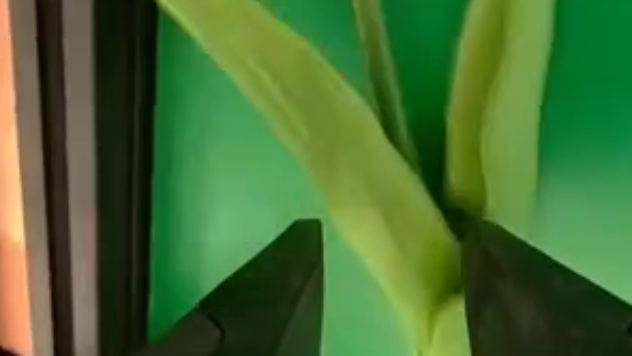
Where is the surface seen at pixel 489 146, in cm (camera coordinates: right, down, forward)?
(2.9, -0.5, 11.6)

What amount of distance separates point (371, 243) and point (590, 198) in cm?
3.9

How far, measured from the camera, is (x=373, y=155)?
120 mm

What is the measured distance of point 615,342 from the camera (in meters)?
0.066

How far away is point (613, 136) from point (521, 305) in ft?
0.170

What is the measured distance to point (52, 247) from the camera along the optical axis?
6.71 inches

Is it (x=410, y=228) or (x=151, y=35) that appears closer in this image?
(x=410, y=228)

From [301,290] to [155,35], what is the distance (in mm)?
86

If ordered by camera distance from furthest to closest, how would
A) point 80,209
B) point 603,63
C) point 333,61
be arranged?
1. point 80,209
2. point 333,61
3. point 603,63

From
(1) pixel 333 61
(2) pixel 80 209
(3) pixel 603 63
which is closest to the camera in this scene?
(3) pixel 603 63

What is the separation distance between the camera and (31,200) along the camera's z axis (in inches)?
6.50

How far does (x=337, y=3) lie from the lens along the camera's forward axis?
12.5cm

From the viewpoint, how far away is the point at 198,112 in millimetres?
150

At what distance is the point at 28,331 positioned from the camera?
0.637 feet

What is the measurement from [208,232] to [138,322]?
3.7cm

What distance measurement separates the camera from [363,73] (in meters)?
0.129

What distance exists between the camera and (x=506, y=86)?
0.365 feet

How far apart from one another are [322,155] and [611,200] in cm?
5.1

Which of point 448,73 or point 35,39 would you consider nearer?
point 448,73

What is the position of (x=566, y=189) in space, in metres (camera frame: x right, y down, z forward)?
(0.044, 0.002, 0.123)

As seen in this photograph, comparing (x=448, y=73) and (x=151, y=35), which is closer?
(x=448, y=73)

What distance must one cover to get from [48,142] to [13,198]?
0.026m

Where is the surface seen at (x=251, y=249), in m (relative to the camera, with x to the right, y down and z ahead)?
(-0.015, 0.016, 0.160)
